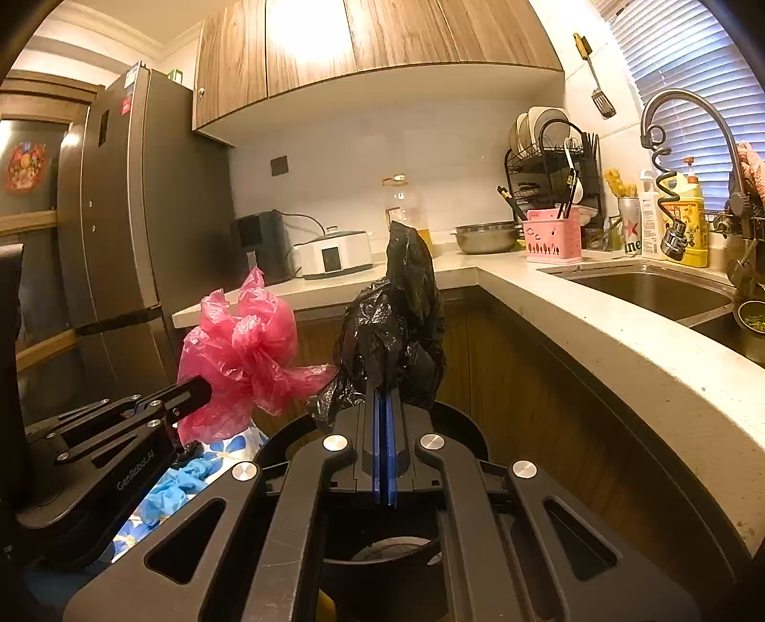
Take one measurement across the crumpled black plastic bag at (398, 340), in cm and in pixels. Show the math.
Actual size ≈ 5.2 cm
Edges: (343, 319), (445, 358)
Apparent size = √((445 − 343)² + (358 − 319)²) = 109 px
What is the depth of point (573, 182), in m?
0.502
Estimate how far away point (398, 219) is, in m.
1.039
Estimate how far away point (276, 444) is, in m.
0.284
